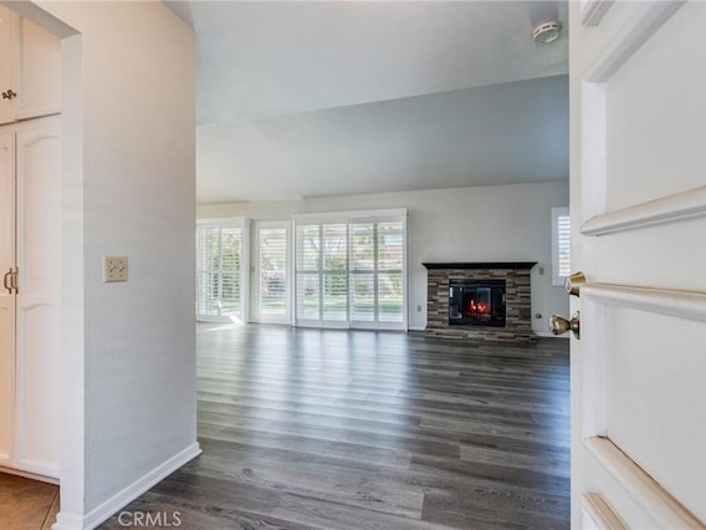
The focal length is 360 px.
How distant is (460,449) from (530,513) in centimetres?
57

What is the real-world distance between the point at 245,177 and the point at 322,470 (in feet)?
17.7

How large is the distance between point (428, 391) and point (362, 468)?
1.39 metres

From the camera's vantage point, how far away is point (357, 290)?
260 inches

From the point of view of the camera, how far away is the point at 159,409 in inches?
74.2

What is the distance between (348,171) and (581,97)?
17.7ft

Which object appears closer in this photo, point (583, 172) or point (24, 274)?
point (583, 172)

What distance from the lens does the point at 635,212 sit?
515mm

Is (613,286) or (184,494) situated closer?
(613,286)

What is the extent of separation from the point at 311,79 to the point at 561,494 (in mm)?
2905

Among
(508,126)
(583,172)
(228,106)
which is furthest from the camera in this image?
(508,126)

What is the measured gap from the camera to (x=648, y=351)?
51cm

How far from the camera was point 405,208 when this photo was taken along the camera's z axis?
6476 mm

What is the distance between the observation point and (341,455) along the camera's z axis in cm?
212

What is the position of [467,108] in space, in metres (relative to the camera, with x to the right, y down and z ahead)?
(1.34, -1.82, 4.25)

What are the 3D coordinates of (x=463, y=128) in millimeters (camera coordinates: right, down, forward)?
(1413, -1750, 4680)

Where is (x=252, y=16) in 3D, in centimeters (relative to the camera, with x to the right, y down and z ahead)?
(-55, -137, 201)

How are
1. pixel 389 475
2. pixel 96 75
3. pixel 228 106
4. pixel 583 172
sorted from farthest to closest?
pixel 228 106 > pixel 389 475 > pixel 96 75 > pixel 583 172

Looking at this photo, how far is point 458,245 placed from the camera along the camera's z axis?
20.7 feet

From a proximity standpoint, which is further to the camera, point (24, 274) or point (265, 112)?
point (265, 112)

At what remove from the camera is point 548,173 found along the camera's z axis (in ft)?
18.5

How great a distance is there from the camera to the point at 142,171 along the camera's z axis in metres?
1.80

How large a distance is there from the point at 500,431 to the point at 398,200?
4.78 meters
